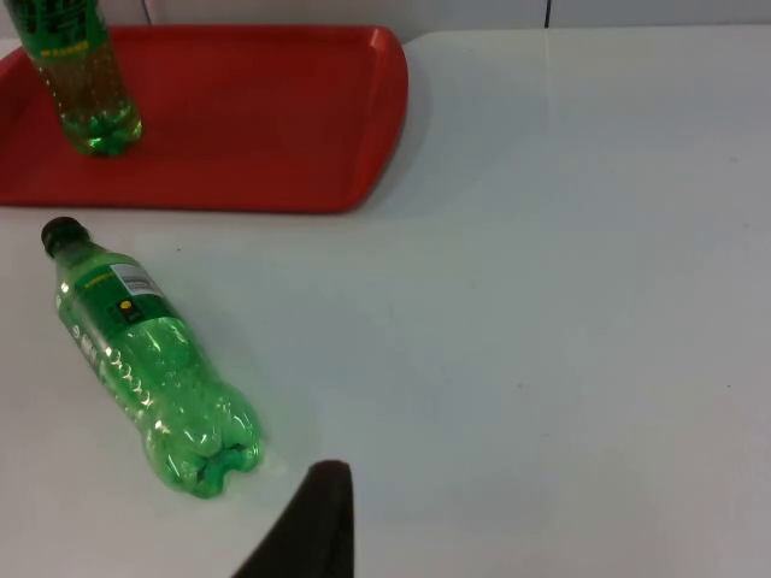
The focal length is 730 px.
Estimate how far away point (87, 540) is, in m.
0.413
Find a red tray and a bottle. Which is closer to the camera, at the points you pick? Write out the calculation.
Red tray: pixel (266, 117), depth ≈ 65.3 cm
Bottle: pixel (196, 424), depth ≈ 40.3 cm
Comparison: 40.3 < 65.3
Closer: bottle
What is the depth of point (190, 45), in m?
0.735
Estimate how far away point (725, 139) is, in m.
0.600
